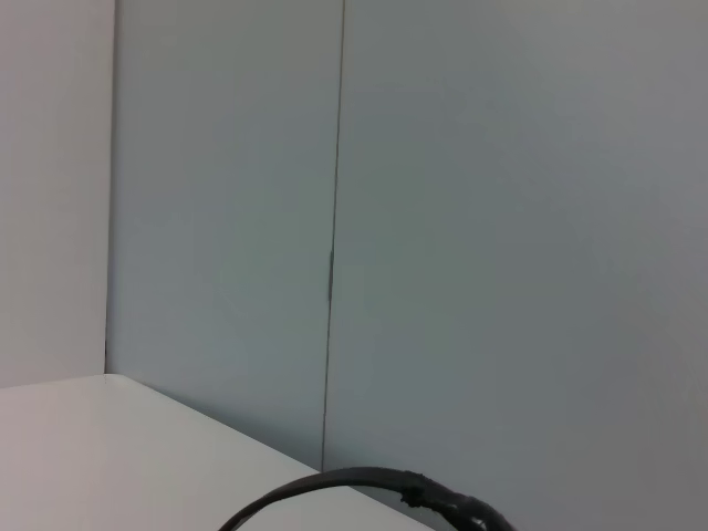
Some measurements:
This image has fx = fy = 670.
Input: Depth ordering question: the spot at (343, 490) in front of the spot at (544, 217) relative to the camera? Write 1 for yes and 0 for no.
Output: 0
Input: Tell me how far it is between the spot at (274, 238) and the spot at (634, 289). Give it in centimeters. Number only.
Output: 35.2
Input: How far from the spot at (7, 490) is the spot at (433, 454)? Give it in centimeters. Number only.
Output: 34.0
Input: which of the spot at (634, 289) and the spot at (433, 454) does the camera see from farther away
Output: spot at (433, 454)
